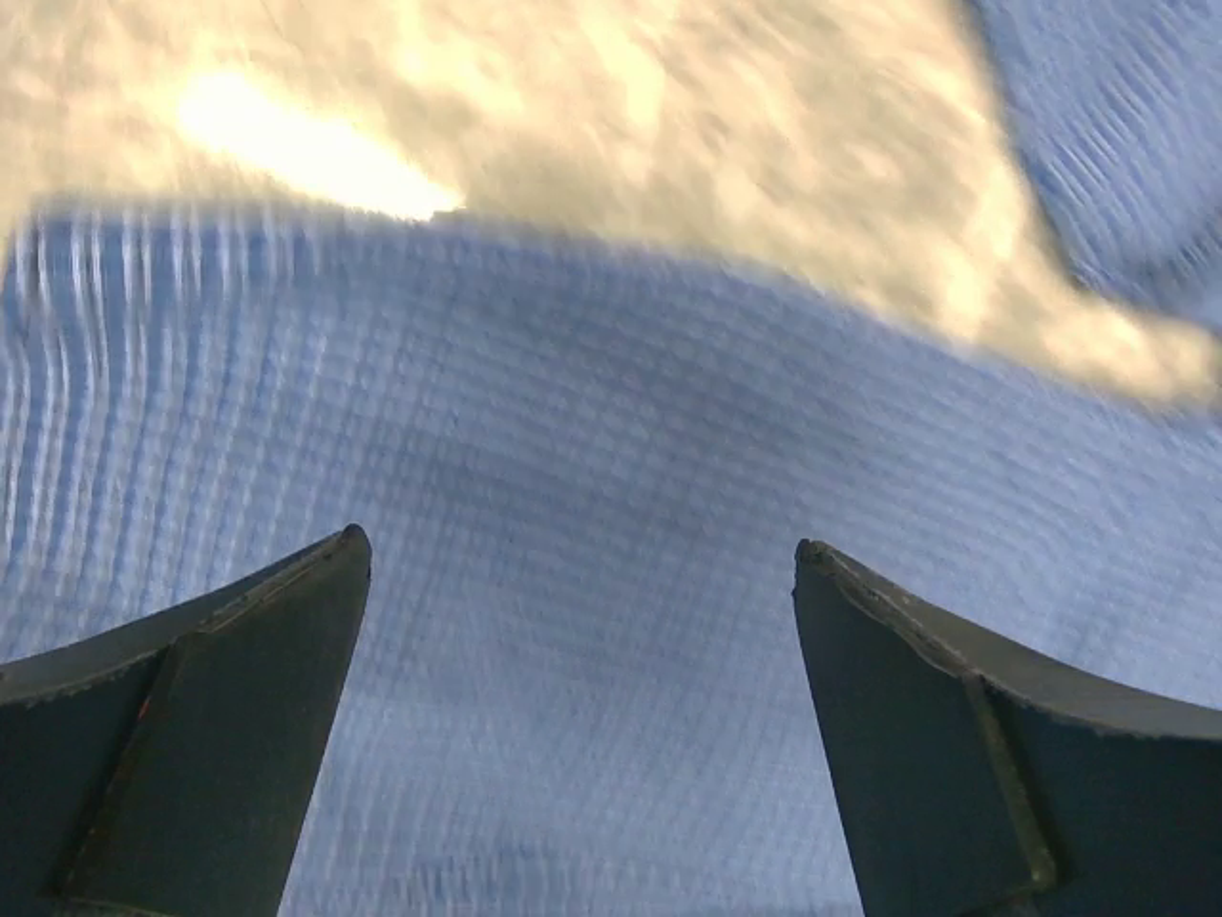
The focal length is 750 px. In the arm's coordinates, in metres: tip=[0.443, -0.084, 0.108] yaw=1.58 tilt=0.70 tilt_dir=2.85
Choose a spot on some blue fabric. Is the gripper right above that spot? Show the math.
Blue fabric: at (587, 444)
Going straight down, the gripper lands at: (522, 458)
Offset right in the picture ≈ 0.020 m
Offset up in the picture ≈ 0.004 m
Picture right, in the arm's axes = (cos(yaw), sin(yaw)) = (cos(1.58), sin(1.58)) = (-0.009, 1.000)
Picture up, in the arm's axes = (-sin(yaw), cos(yaw)) = (-1.000, -0.009)
Move = offset right * picture right + offset up * picture up = 0.020 * (-0.009, 1.000) + 0.004 * (-1.000, -0.009) = (-0.004, 0.020) m
Goal = tip + move = (0.443, -0.084) + (-0.004, 0.020) = (0.439, -0.064) m
Distance to move = sqrt((-0.004)^2 + 0.020^2) = 0.02040 m
Lined up (within 0.02 m)? 0.02040 >= 0.02, so no
